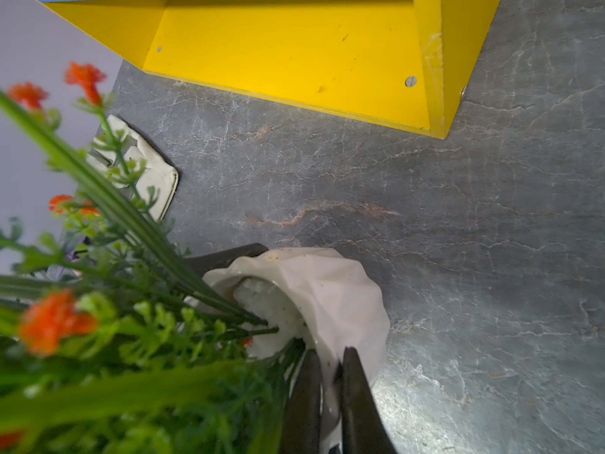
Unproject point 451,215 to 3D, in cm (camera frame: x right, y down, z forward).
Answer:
(11.7, -0.9, 18.9)

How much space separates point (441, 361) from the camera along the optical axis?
18.0cm

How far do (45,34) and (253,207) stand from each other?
0.48m

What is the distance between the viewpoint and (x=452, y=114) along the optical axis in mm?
184

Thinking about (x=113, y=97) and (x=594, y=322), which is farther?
(x=113, y=97)

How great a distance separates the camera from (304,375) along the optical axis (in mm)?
79

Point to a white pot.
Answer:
[335,291]

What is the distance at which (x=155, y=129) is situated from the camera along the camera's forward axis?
41.1 centimetres

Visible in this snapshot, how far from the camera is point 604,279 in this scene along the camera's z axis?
14.1cm

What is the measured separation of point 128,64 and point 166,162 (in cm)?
25.6

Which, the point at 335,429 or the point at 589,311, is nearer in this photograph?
the point at 335,429

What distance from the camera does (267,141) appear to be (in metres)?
0.29

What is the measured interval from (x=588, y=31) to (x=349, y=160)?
191mm

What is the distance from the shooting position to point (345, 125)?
24.7 cm

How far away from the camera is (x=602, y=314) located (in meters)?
0.14

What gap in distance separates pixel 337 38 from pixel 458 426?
0.33 m

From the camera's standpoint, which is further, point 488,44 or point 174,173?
point 174,173

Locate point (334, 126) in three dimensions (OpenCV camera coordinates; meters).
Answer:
(0.034, -0.094, 0.253)
